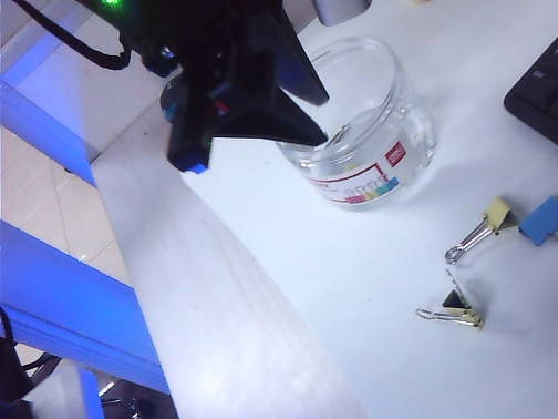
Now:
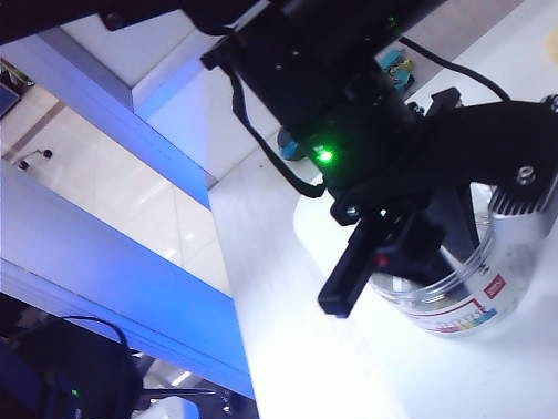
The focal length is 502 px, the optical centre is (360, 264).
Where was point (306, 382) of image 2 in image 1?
[206, 325]
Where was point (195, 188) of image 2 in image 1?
[76, 163]
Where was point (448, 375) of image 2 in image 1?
[336, 274]
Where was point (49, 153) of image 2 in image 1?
out of view
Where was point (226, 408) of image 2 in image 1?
[135, 415]
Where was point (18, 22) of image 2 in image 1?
moved
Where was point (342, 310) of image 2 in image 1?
moved
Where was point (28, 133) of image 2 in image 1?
out of view
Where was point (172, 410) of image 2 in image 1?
[66, 376]
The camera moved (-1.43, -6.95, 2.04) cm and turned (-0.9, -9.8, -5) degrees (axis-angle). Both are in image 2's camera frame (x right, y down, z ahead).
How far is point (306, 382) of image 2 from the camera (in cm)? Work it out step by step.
Same point in image 1: (206, 325)
Lens distortion: small
With the camera's turn undone = (206, 325) rotated by (0.9, 9.8, 5) degrees = (292, 305)
Parallax in y = 305 − 382 = -77 px
Pixels from centre = 305 − 264 = 41 px
Depth = (focal length × move down − pixels from centre × move ahead) ÷ parallax = (502 × (-6.95) − 41 × 2.04) ÷ (-77) = (-3488.9 − 83.64) ÷ (-77) = -3572.54 ÷ (-77) = 46.4 cm
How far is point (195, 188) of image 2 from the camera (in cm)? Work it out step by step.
Same point in image 1: (76, 163)
Lens distortion: small
With the camera's turn undone = (76, 163) rotated by (0.9, 9.8, 5) degrees = (189, 143)
Parallax in y = 143 − 188 = -45 px
Pixels from centre = 143 − 264 = -121 px
Depth = (focal length × move down − pixels from centre × move ahead) ÷ parallax = (502 × (-6.95) − (-121) × 2.04) ÷ (-45) = (-3488.9 − (-246.84)) ÷ (-45) = -3242.06 ÷ (-45) = 72.0 cm
